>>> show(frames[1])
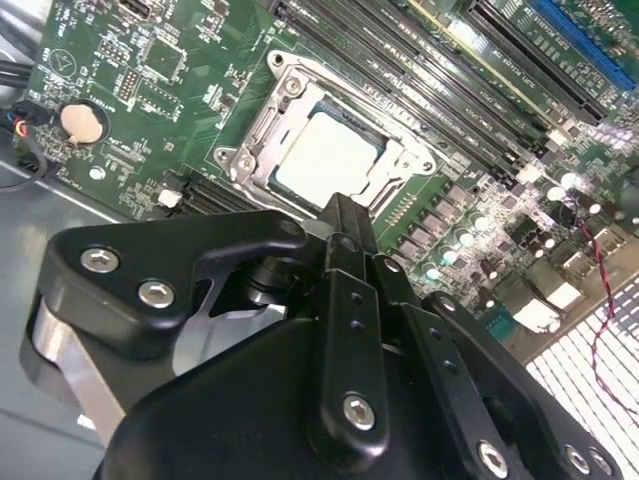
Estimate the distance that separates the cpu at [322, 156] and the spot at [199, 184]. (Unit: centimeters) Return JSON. {"estimate_cm": 6.8}
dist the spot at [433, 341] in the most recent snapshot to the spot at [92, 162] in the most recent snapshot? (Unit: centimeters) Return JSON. {"estimate_cm": 20.6}
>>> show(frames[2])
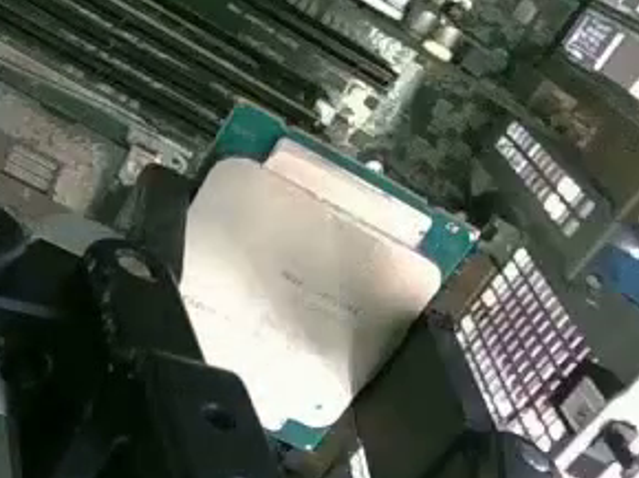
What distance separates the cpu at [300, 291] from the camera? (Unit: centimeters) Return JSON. {"estimate_cm": 14.2}
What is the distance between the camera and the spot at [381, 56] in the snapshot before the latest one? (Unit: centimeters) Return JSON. {"estimate_cm": 18.7}
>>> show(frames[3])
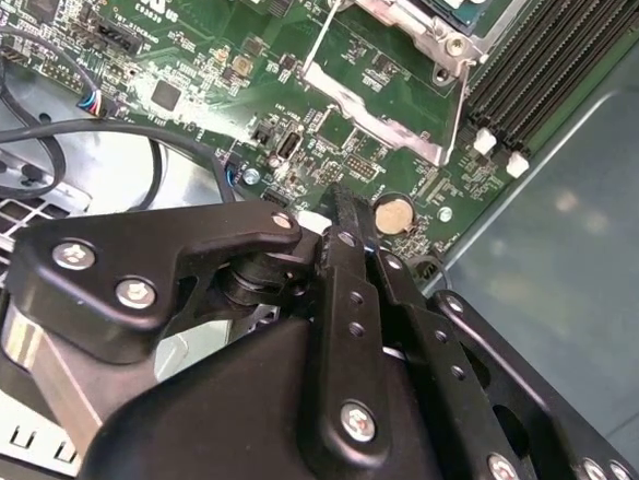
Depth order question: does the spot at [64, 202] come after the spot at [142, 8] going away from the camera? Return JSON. {"estimate": true}
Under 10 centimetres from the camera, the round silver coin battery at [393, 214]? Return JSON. {"estimate": false}
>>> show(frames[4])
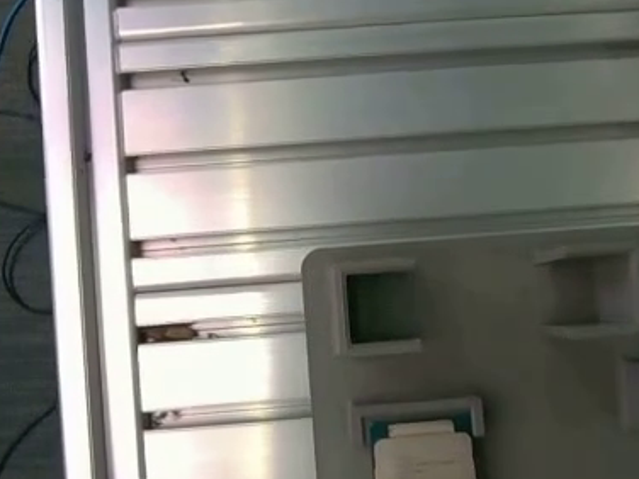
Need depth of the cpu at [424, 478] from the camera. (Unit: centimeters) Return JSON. {"estimate_cm": 28.3}
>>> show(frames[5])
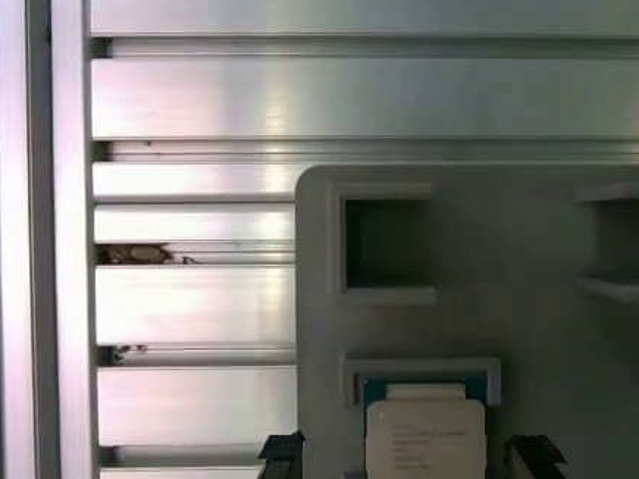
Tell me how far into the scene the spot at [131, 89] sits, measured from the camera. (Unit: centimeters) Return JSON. {"estimate_cm": 22.8}
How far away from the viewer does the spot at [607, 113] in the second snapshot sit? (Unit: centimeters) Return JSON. {"estimate_cm": 27.0}
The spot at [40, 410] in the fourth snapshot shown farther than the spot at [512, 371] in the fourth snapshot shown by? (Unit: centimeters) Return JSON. {"estimate_cm": 82.7}
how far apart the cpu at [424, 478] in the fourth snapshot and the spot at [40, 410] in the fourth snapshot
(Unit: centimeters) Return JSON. {"estimate_cm": 100.2}
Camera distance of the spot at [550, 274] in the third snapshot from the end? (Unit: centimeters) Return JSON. {"estimate_cm": 17.4}
